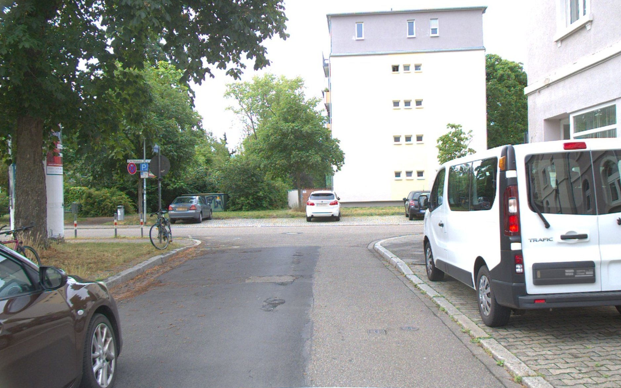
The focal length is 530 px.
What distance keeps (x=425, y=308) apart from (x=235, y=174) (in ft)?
113

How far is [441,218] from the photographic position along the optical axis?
8.09 metres

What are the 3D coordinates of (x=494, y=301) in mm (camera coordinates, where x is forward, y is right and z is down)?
(5893, 2038, 1127)

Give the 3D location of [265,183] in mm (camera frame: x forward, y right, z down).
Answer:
(42190, -3546, -777)

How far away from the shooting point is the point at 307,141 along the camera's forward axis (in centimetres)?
3311

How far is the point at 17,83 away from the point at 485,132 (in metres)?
38.5

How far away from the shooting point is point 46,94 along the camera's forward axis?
10356 mm

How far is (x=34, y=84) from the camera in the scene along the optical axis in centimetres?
1191

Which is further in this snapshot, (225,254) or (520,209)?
(225,254)

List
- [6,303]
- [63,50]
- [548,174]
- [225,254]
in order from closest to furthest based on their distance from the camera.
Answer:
1. [6,303]
2. [548,174]
3. [63,50]
4. [225,254]

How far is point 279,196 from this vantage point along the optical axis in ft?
141

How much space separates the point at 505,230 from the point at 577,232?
0.68 meters

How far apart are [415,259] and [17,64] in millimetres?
8526

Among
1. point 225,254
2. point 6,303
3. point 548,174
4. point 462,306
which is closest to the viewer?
point 6,303

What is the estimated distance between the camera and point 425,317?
6.80 metres

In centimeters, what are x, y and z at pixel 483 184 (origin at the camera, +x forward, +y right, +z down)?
(645, 209, -11)

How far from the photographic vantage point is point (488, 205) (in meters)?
6.02

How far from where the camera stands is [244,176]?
4123 cm

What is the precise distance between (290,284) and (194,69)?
4622mm

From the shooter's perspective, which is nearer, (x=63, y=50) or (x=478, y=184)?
(x=478, y=184)

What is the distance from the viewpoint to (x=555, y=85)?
43.1 ft

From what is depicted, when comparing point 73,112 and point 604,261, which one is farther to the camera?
point 73,112

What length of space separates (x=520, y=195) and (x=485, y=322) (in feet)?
5.94
